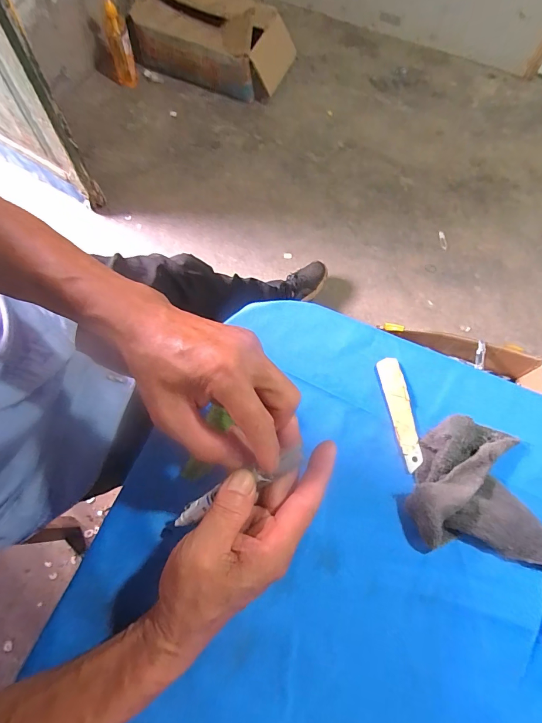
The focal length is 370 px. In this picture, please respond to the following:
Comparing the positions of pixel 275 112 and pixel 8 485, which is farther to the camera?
pixel 275 112

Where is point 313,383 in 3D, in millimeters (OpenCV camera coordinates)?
(44, 25, 378)

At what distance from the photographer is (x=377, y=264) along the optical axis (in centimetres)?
122.8

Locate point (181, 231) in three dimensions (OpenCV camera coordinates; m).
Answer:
(-0.290, -0.413, 1.225)

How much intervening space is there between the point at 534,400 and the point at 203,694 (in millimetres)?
409

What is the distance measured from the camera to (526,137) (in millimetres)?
1457

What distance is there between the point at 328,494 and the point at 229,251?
3.284ft

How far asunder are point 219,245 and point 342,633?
111.4 cm

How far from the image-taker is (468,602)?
30.2cm

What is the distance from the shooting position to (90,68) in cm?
145.9

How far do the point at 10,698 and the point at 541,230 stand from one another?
5.417 ft

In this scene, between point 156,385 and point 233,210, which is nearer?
point 156,385

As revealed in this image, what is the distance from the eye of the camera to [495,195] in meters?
1.311

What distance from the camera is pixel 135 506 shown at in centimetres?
31.9

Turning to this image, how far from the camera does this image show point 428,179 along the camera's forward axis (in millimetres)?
1305

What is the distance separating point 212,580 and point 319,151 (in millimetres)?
1503

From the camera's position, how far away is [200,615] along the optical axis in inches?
8.52

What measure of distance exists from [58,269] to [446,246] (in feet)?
4.080

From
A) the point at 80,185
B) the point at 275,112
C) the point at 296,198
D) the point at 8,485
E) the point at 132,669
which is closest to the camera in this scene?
the point at 132,669

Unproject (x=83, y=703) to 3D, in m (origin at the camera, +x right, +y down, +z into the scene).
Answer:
(-0.118, 0.215, 0.213)

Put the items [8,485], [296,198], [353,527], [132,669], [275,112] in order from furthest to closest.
[275,112] → [296,198] → [8,485] → [353,527] → [132,669]

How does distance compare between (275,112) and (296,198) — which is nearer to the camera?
(296,198)

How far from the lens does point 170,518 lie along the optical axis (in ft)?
1.035
